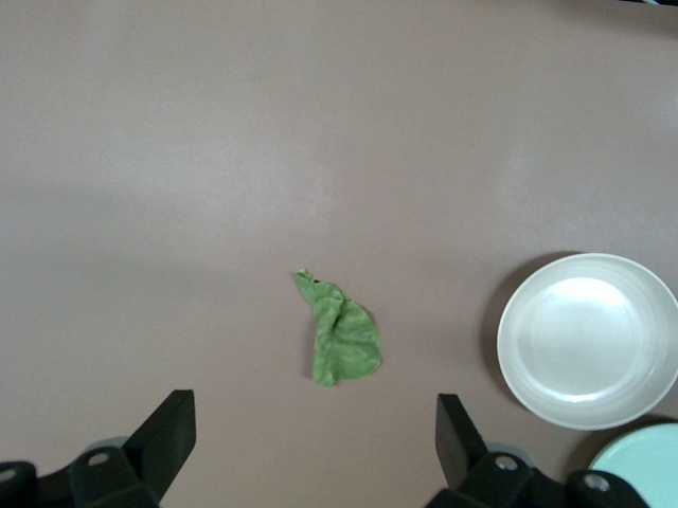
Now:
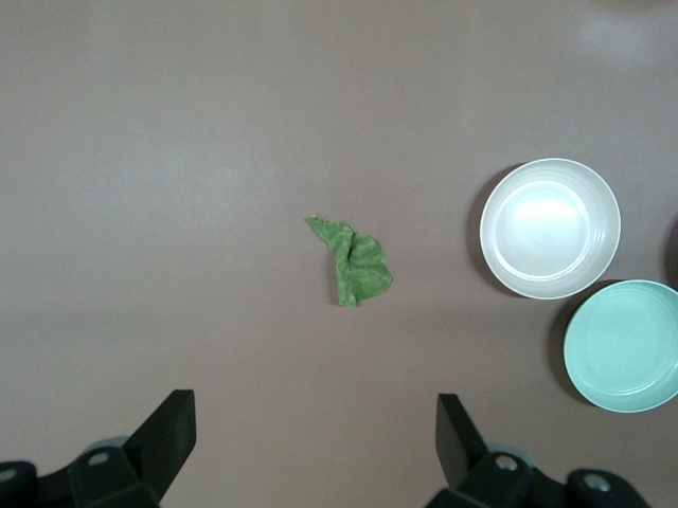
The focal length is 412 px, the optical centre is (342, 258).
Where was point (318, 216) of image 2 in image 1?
[306, 272]
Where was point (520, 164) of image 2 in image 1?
[567, 253]
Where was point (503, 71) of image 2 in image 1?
[564, 135]
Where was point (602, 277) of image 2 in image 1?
[649, 412]
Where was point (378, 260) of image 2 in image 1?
[369, 337]
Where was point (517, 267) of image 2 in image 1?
[538, 378]
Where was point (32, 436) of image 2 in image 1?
out of view
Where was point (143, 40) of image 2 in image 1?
[142, 36]
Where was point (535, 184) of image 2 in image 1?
[580, 281]
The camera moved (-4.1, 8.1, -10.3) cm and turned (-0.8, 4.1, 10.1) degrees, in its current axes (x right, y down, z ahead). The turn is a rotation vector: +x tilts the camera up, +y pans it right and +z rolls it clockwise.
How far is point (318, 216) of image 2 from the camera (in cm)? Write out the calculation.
In image 1: (306, 272)
Lens distortion: small
With the camera's turn undone = (306, 272) rotated by (0.8, -4.1, -10.1) degrees = (279, 275)
Shift in y = 275 - 216 = 59 px
Pixels from centre = 275 - 258 = 17 px
Depth = (focal length × move down - pixels from centre × move ahead) / shift = (412 × 8.1 - 17 × (-10.3)) / 59 = (3337.2 - (-175.1)) / 59 = 3512.3 / 59 = 59.5 cm
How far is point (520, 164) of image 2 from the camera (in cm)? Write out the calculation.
In image 1: (567, 253)
Lens distortion: small
With the camera's turn undone = (567, 253) rotated by (0.8, -4.1, -10.1) degrees = (526, 212)
Shift in y = 212 - 164 = 48 px
Pixels from centre = 212 - 258 = -46 px
Depth = (focal length × move down - pixels from centre × move ahead) / shift = (412 × 8.1 - (-46) × (-10.3)) / 48 = (3337.2 - 473.8) / 48 = 2863.4 / 48 = 59.7 cm
